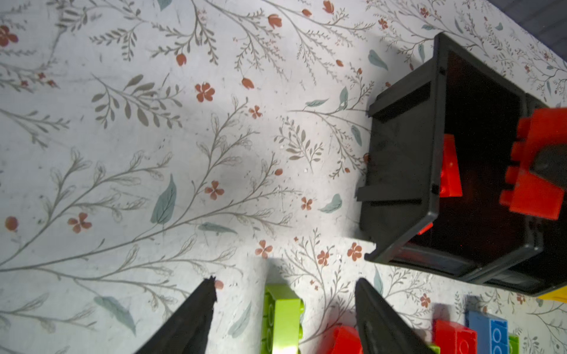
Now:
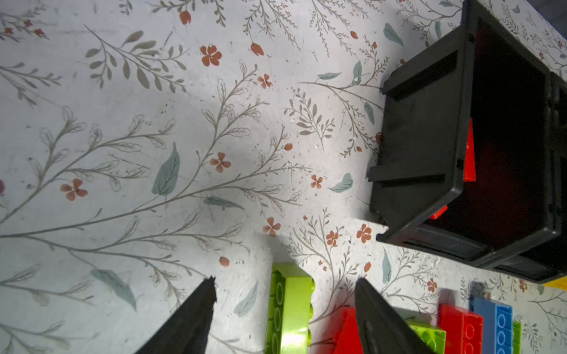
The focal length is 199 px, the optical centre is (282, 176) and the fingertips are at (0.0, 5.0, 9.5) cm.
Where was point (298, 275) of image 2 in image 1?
[288, 297]
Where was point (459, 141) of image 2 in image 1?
[434, 168]
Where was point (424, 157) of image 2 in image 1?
[405, 181]
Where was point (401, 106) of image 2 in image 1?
[387, 127]
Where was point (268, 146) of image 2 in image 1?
[259, 172]
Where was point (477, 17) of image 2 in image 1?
[448, 51]
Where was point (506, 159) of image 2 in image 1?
[489, 176]
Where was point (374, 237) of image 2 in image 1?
[363, 256]
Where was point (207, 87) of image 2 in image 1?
[201, 121]
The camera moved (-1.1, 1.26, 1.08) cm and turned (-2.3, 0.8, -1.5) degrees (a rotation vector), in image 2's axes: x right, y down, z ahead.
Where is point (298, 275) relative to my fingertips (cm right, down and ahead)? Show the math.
In image 1: (288, 297)
Lens distortion: small
Without the rotation = (288, 297) rotated by (2.3, -0.8, 1.5) degrees = (282, 286)
Parallax in x = 282 - 298 = -16 px
Pixels from centre = 282 - 282 = 0 px
Depth = (focal length × move right - pixels from centre × move ahead) / parallax = (199 × (-1.1) - 0 × 1.08) / (-16) = (-218.9 - 0) / (-16) = -218.9 / (-16) = 13.7 cm
Right of the camera ≈ 1.1 cm
Down from the camera ≈ 6.4 cm
From the fingertips = (right, down, depth) - fingertips = (1.1, 6.4, 13.7) - (0.0, 5.0, 9.5) = (1.1, 1.4, 4.2) cm
Between the fingers? no
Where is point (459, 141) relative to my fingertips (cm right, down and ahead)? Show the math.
In image 1: (434, 168)
Lens distortion: small
Without the rotation = (434, 168) rotated by (2.3, -0.8, 1.5) degrees = (430, 164)
Parallax in x = 430 - 459 = -29 px
Pixels from centre = 430 - 282 = 148 px
Depth = (focal length × move right - pixels from centre × move ahead) / parallax = (199 × (-1.1) - 148 × 1.08) / (-29) = (-218.9 - 159.84) / (-29) = -378.74 / (-29) = 13.1 cm
Right of the camera = (x - centre x) × depth / focal length = (459 - 282) × 13.1 / 199 = 11.7 cm
Down from the camera = (y - centre y) × depth / focal length = (141 - 176) × 13.1 / 199 = -2.3 cm
From the fingertips = (right, down, depth) - fingertips = (11.7, -2.3, 13.1) - (0.0, 5.0, 9.5) = (11.7, -7.3, 3.6) cm
Between the fingers? no
